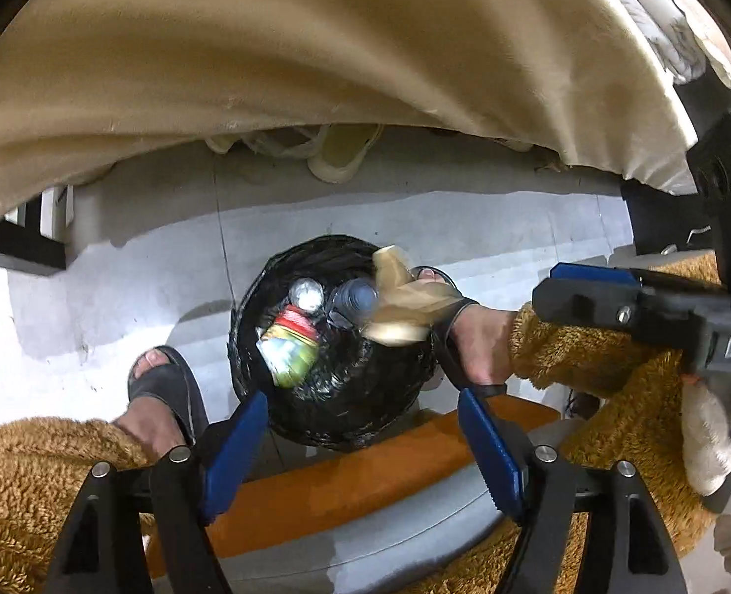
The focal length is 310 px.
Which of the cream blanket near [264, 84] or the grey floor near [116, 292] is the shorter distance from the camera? cream blanket
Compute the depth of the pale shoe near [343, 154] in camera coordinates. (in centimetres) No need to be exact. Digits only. 47
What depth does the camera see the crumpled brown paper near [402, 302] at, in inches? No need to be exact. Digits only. 9
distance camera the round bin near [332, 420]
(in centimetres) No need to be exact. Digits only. 39
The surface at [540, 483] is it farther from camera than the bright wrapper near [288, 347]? no
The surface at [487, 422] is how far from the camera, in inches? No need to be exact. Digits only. 3
